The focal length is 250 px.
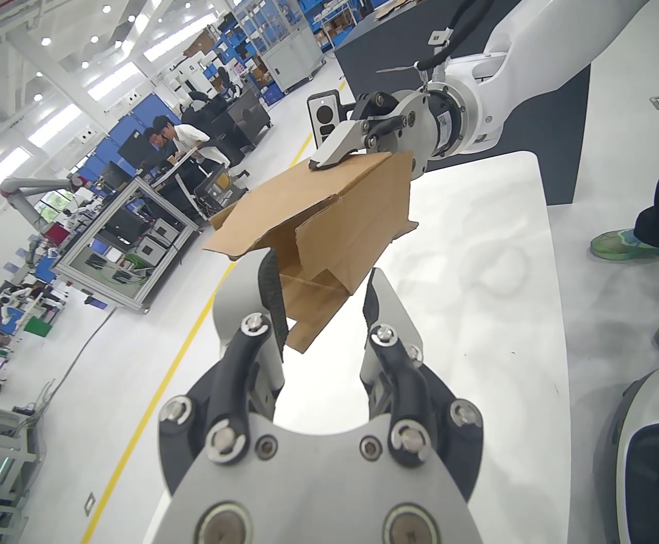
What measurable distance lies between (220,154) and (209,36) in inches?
145.05

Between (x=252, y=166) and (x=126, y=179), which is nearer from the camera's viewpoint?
(x=126, y=179)

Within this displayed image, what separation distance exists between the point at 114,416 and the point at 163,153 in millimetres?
2461

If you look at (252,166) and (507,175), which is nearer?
(507,175)

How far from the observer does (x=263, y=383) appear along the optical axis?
8.4cm

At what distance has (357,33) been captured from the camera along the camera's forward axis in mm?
814

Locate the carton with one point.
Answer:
(320, 241)

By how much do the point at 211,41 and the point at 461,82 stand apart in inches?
257.83

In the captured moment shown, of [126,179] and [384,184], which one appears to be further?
[126,179]

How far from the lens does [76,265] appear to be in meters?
2.134

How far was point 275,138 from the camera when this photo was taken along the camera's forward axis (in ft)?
11.826

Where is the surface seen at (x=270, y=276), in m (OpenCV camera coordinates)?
(-0.023, 0.001, 0.112)

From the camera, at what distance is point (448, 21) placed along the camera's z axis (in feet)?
2.131

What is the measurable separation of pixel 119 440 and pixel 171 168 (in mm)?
2543

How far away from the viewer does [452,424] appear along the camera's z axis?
0.210ft

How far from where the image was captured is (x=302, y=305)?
0.593 ft

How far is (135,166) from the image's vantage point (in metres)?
2.547

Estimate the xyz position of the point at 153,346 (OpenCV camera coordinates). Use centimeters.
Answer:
(-145.7, 62.4, 208.4)
